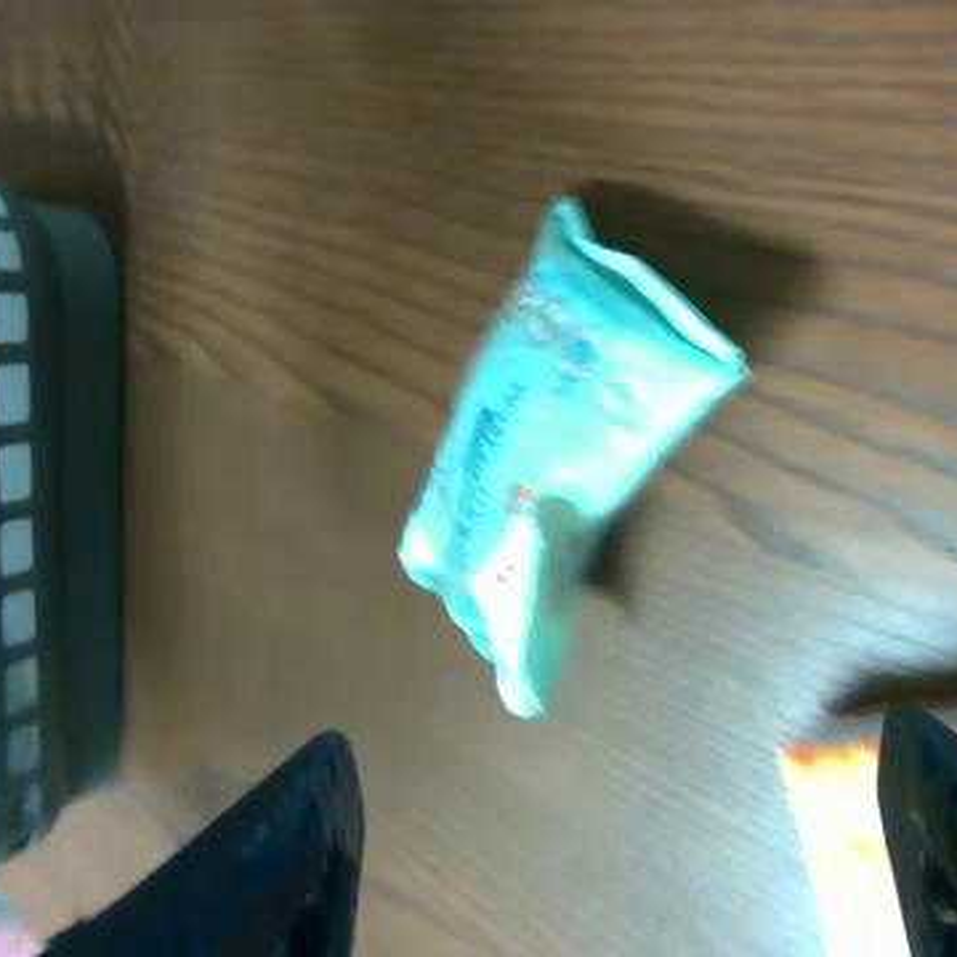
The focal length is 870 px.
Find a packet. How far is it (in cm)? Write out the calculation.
Position in the image: (548, 437)
Endpoints: (452, 615), (657, 275)
Apparent span = √((657 − 452)² + (615 − 275)²) = 397 px
Actual span ≈ 10.5 cm
Distance from the camera = focal length × actual span ÷ apparent span = 870 × 10.5 ÷ 397 = 23.0 cm
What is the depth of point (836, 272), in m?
0.20
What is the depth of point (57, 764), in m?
0.44
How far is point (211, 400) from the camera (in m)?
0.37
